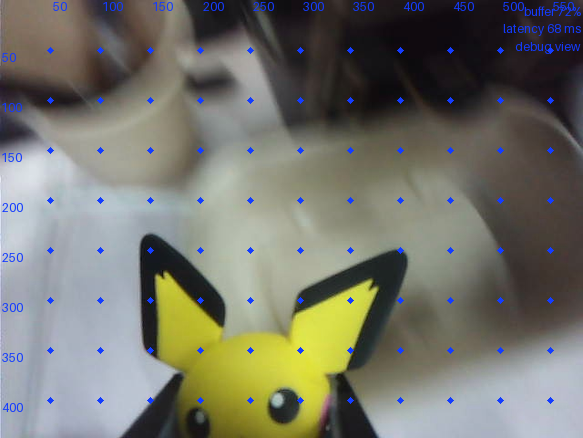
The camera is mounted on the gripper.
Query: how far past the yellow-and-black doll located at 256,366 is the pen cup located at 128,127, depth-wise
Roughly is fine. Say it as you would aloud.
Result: Six centimetres
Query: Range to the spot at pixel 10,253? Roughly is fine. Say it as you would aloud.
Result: Twenty-one centimetres
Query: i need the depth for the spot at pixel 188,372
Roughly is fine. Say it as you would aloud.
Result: Nine centimetres
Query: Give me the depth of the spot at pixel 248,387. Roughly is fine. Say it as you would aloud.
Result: Eight centimetres
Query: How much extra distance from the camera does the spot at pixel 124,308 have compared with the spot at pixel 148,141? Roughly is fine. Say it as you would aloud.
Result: Four centimetres
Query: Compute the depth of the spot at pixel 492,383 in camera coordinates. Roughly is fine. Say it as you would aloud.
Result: Twenty centimetres
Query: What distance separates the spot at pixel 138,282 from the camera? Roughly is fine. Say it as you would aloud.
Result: Twenty-one centimetres
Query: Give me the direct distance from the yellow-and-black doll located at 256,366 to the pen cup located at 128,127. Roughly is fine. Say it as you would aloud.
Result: Ten centimetres
